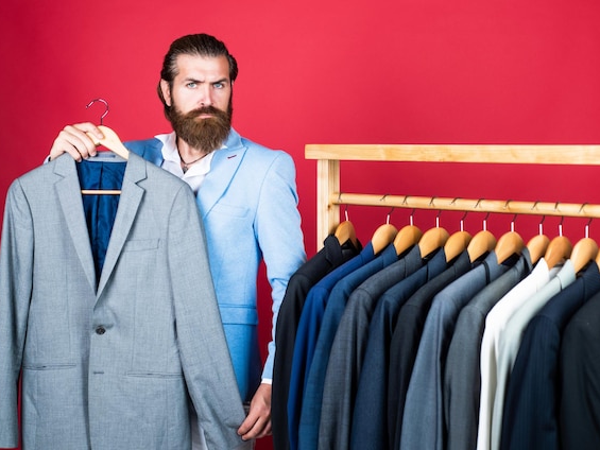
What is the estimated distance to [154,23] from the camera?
154 inches

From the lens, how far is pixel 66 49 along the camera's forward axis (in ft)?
13.0

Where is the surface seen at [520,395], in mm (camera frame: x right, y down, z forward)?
(446, 344, 1722)

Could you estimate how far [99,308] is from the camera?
2.26 meters

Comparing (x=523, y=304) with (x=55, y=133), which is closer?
(x=523, y=304)

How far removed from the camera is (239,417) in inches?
91.0

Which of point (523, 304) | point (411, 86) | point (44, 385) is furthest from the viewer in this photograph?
point (411, 86)

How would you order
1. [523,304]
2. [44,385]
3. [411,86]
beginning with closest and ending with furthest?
[523,304], [44,385], [411,86]

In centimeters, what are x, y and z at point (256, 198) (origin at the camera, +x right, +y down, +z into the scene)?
(-12, -7, 241)

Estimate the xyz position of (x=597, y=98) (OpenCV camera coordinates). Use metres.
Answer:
(1.19, -0.51, 3.42)

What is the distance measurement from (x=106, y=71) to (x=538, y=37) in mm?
1936

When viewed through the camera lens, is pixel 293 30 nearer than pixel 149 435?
No

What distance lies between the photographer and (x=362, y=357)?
2.02 meters

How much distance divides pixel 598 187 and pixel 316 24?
137cm

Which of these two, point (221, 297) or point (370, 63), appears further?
point (370, 63)

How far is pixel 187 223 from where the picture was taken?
2.27 m

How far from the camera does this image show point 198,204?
2.42 meters

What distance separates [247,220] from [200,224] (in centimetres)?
17

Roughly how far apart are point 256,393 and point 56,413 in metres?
0.54

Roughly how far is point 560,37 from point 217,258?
1.85 metres

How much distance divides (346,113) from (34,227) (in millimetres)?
1771

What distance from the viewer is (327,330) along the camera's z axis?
81.6 inches

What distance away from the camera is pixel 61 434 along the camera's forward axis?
227 cm
